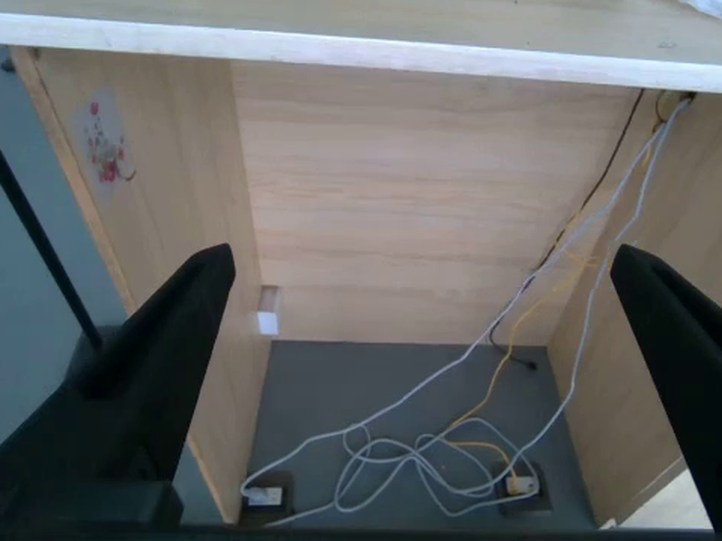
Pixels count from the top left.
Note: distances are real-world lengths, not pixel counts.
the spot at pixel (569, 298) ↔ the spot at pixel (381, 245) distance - 49.4 cm
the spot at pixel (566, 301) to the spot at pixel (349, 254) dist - 55.3 cm
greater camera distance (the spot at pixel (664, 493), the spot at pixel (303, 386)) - the spot at pixel (303, 386)
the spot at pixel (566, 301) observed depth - 120.6 cm
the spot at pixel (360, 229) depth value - 106.5 cm
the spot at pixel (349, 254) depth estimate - 111.8 cm
